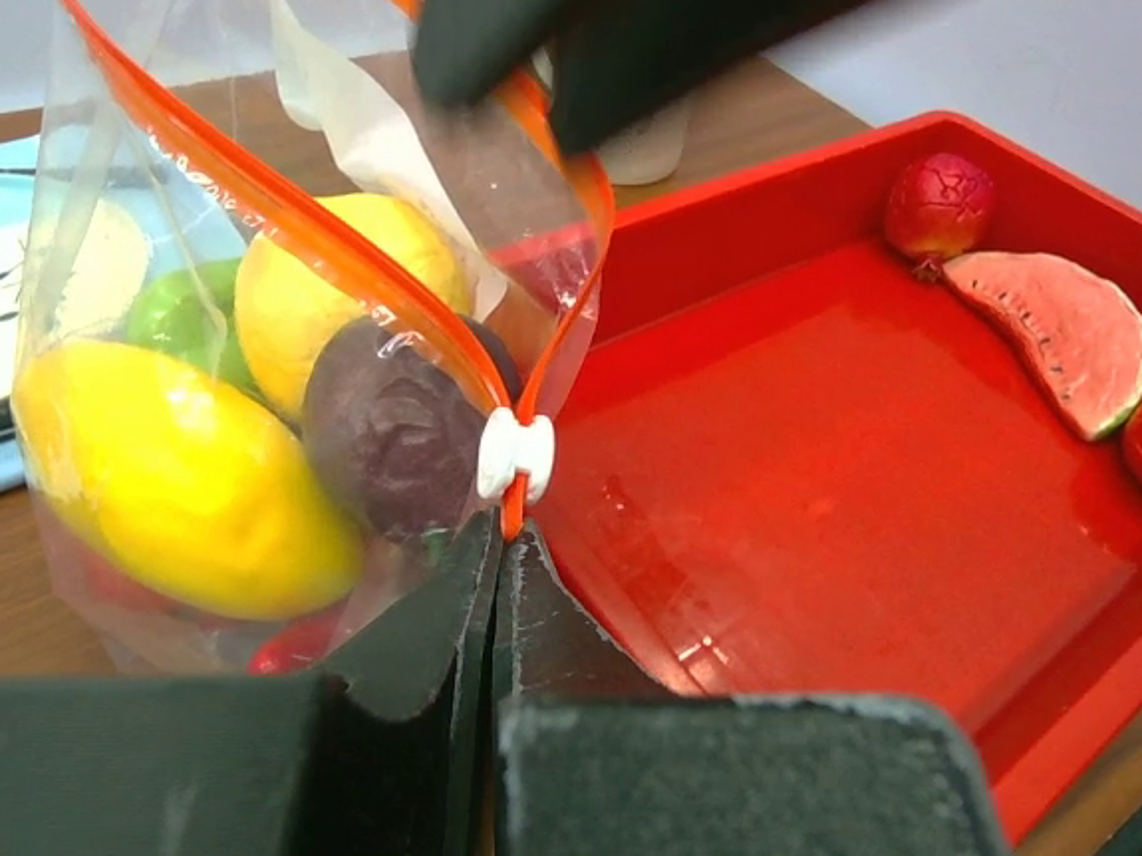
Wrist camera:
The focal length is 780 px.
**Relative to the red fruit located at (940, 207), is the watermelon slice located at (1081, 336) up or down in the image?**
down

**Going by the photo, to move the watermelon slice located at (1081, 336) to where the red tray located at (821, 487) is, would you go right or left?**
left

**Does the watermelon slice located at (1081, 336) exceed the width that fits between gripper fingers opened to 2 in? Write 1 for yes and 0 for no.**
1

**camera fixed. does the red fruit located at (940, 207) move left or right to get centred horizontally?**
left

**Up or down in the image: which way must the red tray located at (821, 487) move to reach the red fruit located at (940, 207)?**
up

